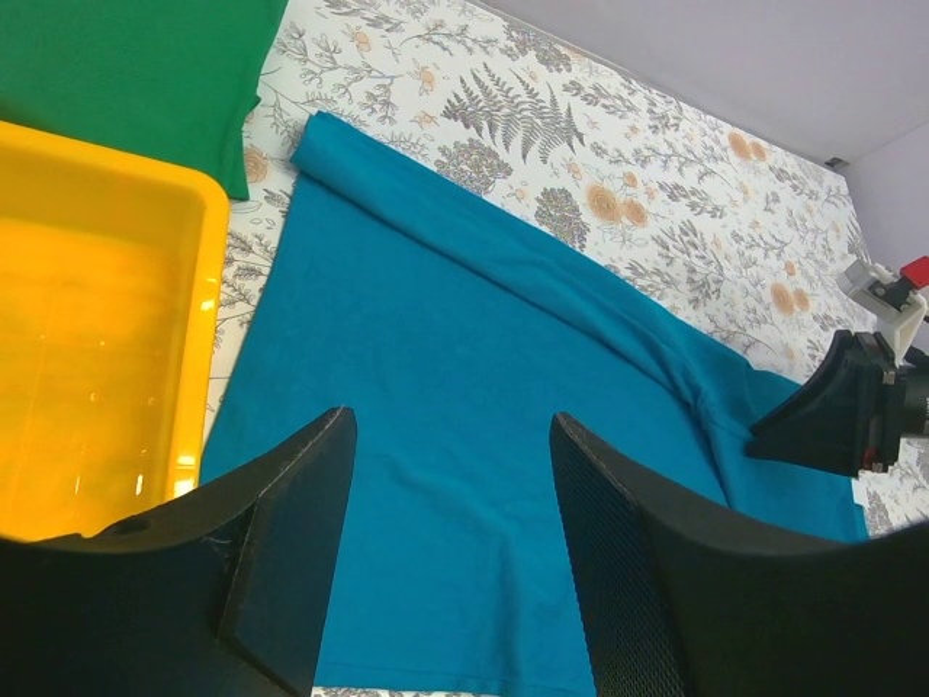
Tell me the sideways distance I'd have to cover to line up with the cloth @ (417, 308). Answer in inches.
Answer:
left by 1.0 in
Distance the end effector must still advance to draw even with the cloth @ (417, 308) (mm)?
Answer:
about 189 mm
